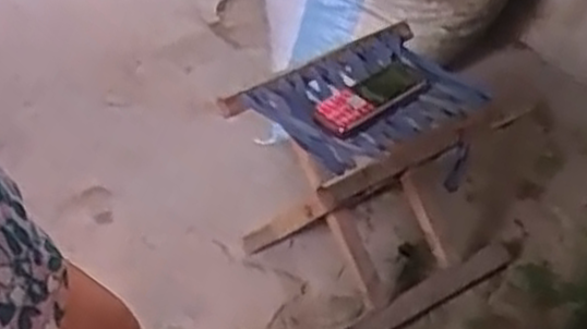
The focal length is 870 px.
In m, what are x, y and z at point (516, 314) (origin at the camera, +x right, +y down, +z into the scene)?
(0.257, 0.173, 1.006)

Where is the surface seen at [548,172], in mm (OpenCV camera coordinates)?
(342, 11, 1182)

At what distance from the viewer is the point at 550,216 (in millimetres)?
1099

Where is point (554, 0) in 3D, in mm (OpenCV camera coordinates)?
(393, -247, 1340)

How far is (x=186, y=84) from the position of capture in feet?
4.825

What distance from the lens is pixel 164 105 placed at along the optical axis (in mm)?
1442

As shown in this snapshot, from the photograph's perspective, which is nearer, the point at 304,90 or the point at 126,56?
the point at 304,90

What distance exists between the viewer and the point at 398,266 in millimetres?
1092

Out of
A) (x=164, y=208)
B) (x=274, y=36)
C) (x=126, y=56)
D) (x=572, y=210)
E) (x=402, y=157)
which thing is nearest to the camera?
(x=402, y=157)

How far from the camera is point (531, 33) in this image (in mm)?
1386

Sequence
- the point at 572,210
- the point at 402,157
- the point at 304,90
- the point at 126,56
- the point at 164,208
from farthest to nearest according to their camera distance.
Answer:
the point at 126,56 > the point at 164,208 > the point at 572,210 > the point at 304,90 > the point at 402,157

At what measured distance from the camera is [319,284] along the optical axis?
1.064 metres

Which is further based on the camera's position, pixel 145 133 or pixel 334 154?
pixel 145 133

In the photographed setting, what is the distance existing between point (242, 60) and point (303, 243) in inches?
18.65

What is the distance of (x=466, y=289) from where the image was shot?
40.79 inches

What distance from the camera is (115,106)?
144.2 centimetres

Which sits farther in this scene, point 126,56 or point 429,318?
point 126,56

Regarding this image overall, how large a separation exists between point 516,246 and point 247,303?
0.339 meters

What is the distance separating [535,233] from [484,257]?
0.294 feet

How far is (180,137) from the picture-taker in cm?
137.3

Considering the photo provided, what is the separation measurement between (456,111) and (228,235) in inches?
14.33

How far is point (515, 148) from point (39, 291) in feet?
3.247

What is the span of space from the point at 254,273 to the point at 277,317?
8.4cm
